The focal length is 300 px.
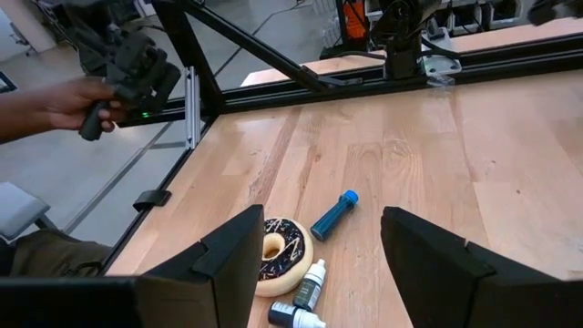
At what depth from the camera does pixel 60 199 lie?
214.6cm

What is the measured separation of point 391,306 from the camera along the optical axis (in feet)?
0.793

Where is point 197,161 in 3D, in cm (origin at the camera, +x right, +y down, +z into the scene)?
(-16.1, -0.6, 49.4)

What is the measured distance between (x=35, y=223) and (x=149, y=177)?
1404 millimetres

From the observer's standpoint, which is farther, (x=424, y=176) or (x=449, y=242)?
(x=424, y=176)

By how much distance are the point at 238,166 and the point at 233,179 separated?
0.028m

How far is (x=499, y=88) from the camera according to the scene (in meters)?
0.416

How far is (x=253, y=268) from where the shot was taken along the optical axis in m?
0.089

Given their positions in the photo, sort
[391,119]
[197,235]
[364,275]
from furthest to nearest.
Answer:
[391,119], [197,235], [364,275]

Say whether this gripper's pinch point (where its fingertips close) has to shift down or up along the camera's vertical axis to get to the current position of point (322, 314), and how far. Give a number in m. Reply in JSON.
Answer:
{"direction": "down", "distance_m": 0.110}

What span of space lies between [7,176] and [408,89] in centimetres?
362.0

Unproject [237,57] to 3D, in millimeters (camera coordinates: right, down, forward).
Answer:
(-607, -1175, 3210)

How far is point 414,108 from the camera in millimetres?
437

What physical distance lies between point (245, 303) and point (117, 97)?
0.398 metres

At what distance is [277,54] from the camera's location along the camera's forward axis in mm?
499

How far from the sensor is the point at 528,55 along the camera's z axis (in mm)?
438

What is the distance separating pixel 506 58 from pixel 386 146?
0.250 m

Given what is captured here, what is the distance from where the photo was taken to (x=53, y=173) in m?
2.512

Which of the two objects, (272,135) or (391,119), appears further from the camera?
(272,135)

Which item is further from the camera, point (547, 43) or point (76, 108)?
point (547, 43)

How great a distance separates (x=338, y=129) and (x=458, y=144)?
0.164 meters

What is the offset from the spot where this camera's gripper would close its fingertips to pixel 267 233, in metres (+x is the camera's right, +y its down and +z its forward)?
(-0.037, 0.051, 0.192)

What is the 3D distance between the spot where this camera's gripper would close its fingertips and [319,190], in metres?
0.256

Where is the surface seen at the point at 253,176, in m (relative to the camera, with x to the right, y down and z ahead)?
(-0.056, 0.016, 0.423)

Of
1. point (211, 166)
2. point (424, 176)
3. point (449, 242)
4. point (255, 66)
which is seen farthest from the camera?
point (255, 66)

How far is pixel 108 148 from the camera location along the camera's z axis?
8.455 feet

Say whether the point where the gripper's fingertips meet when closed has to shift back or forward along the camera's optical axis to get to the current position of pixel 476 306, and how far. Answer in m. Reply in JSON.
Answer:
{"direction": "back", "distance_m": 0.051}
